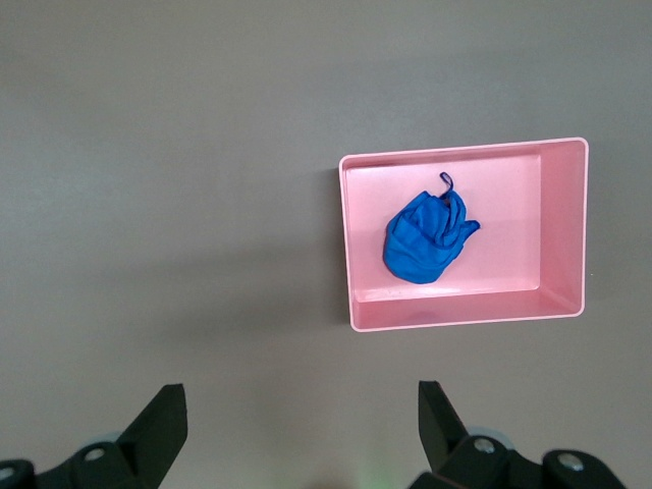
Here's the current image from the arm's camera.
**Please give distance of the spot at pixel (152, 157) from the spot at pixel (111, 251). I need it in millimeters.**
169 millimeters

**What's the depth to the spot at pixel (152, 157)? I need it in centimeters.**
61.6 centimeters

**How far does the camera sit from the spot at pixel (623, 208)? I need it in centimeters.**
61.1 centimeters

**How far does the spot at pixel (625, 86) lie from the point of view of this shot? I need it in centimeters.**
58.2 centimeters

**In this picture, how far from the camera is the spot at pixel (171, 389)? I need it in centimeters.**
14.2 centimeters

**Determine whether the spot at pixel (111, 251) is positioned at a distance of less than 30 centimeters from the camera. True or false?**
False

